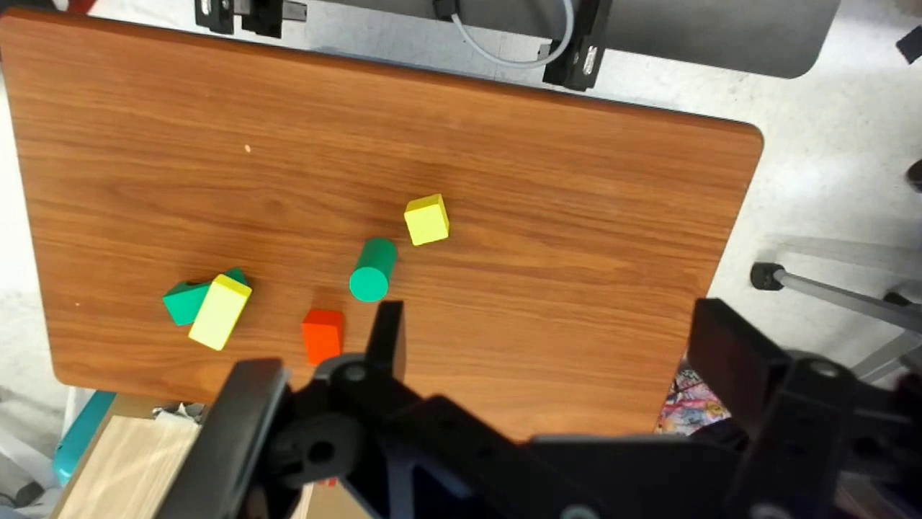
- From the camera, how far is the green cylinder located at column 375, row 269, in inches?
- Looking through the camera, the green cylinder located at column 375, row 269 is about 15.5 in away.
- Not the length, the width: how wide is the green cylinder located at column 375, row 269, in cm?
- Side to side, the width of the green cylinder located at column 375, row 269 is about 2.7 cm.
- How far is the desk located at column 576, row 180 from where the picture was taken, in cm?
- The desk located at column 576, row 180 sits 42.7 cm from the camera.
